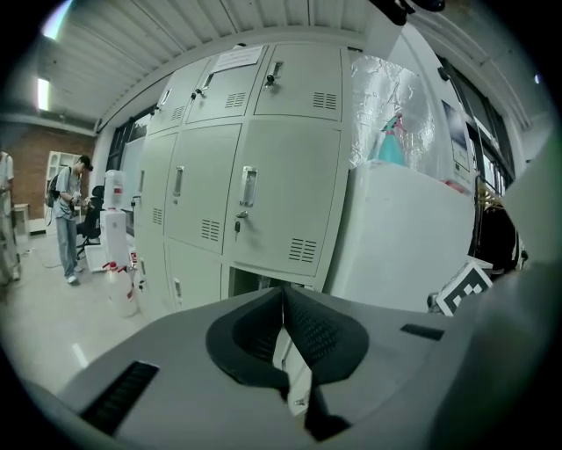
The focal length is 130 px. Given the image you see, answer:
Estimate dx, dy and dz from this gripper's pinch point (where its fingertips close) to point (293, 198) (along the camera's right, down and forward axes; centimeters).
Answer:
(2.5, -11.3, 23.9)

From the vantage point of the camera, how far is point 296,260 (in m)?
0.36

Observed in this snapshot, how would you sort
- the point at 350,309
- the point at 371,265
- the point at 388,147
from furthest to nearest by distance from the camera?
the point at 388,147, the point at 371,265, the point at 350,309

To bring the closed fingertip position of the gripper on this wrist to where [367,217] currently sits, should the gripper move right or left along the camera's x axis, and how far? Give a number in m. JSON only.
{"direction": "right", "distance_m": 0.192}

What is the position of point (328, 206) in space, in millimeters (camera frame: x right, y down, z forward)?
(125, -39, 339)

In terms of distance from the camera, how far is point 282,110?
13.21 inches

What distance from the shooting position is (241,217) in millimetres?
358

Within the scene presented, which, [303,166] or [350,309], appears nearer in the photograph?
[350,309]

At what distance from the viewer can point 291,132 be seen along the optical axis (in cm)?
33.5

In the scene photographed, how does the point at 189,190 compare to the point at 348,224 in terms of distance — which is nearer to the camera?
the point at 348,224

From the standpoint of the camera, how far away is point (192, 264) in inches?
17.15

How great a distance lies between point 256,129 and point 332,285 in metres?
0.53

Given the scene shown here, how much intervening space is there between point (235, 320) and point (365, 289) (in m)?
0.36

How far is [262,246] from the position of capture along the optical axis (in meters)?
0.37

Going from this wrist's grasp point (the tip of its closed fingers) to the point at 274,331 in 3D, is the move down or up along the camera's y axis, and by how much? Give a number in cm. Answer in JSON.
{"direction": "down", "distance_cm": 3.9}

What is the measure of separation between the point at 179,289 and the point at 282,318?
627 mm

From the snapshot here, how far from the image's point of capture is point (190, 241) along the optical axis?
1.398 feet

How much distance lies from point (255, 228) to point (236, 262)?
133 mm

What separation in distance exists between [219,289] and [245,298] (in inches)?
17.25

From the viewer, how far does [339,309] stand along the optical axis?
0.218ft

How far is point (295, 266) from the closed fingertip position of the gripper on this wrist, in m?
0.27

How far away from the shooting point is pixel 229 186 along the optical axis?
381 millimetres

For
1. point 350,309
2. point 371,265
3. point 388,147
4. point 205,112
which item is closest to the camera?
point 350,309

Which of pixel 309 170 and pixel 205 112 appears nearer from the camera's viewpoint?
pixel 309 170

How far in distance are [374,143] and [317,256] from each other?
430 mm

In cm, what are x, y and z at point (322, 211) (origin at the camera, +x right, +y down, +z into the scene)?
(10.9, -2.5, 34.3)

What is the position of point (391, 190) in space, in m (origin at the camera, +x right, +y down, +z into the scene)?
(0.260, -0.072, 0.260)
